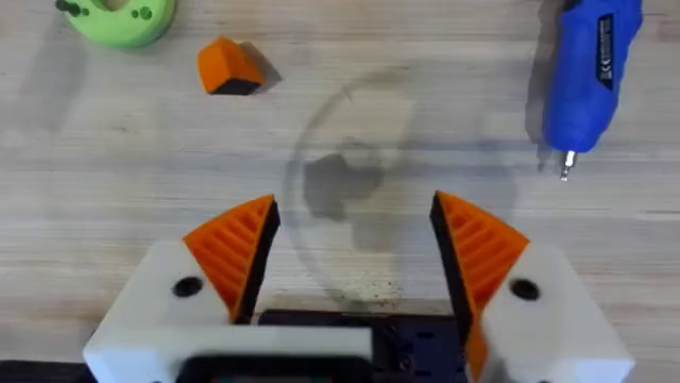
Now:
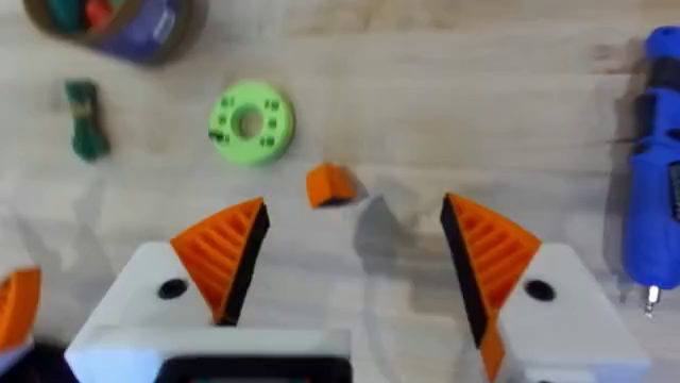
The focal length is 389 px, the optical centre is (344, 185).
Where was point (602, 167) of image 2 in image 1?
[533, 29]
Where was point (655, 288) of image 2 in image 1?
[571, 153]
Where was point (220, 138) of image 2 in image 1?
[75, 10]
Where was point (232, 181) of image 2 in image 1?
[104, 70]
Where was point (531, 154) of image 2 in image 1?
[459, 18]
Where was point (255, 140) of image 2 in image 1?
[124, 12]
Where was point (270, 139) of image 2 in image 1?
[145, 11]
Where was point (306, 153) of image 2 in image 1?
[196, 28]
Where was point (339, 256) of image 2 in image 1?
[252, 151]
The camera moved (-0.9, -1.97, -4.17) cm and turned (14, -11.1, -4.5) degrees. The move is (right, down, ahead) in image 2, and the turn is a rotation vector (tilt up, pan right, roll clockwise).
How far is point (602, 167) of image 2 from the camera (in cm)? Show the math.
In image 1: (533, 29)
Lens distortion: small
With the camera's turn undone = (533, 29) rotated by (-14, 11.1, 4.5) degrees = (630, 138)
Shift in y = 138 − 167 = -29 px
Pixels from centre = 138 − 185 = -47 px
Depth = (focal length × move down − pixels from centre × move ahead) / shift = (389 × (-1.97) − (-47) × (-4.17)) / (-29) = (-766.33 − 195.99) / (-29) = -962.32 / (-29) = 33.2 cm
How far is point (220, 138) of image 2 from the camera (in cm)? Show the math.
In image 1: (75, 10)
Lens distortion: small
With the camera's turn undone = (75, 10) rotated by (-14, 11.1, 4.5) degrees = (197, 112)
Shift in y = 112 − 138 = -26 px
Pixels from centre = 112 − 185 = -73 px
Depth = (focal length × move down − pixels from centre × move ahead) / shift = (389 × (-1.97) − (-73) × (-4.17)) / (-26) = (-766.33 − 304.41) / (-26) = -1070.74 / (-26) = 41.2 cm
